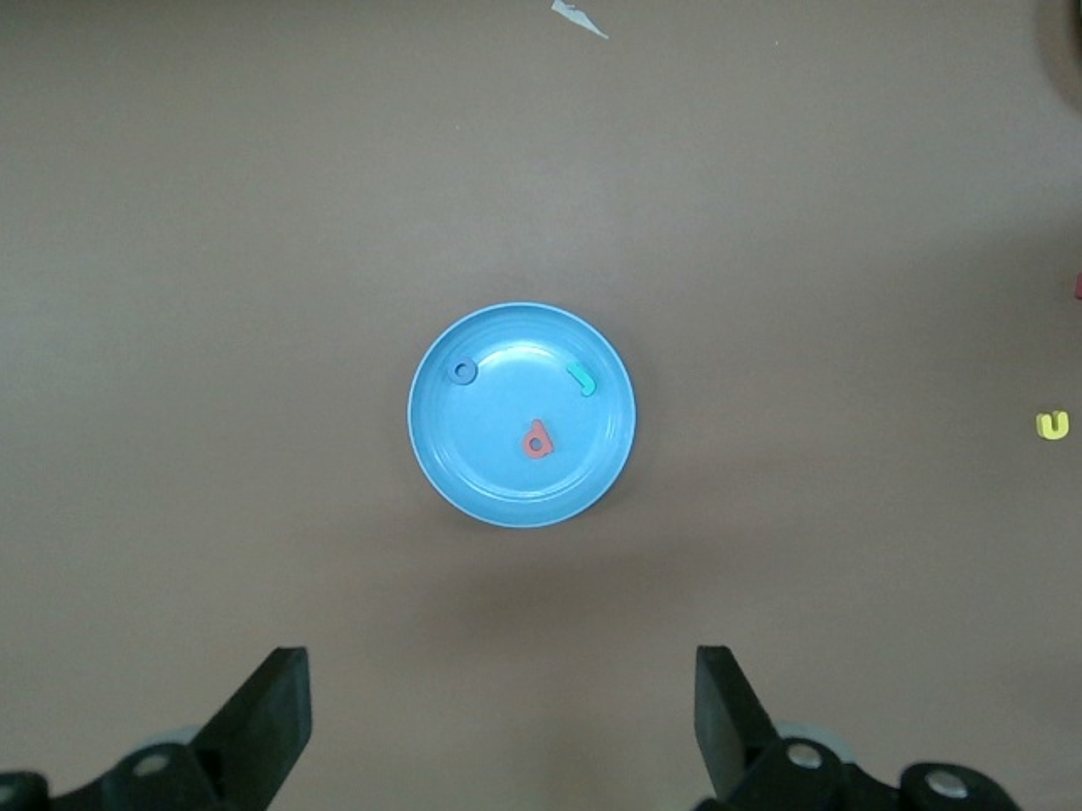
Does the width of the blue plate located at (519, 396) exceed 20 in? No
